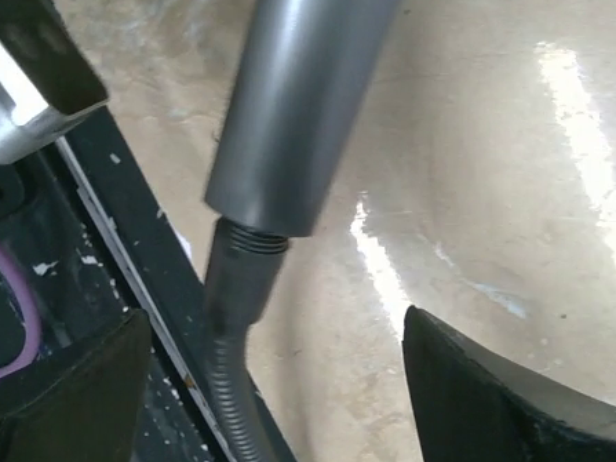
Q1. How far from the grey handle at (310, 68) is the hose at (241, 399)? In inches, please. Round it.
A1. 4 in

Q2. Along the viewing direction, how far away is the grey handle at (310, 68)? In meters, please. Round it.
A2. 0.12 m

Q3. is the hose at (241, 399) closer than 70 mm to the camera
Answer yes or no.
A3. no

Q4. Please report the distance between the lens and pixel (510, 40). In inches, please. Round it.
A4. 8 in

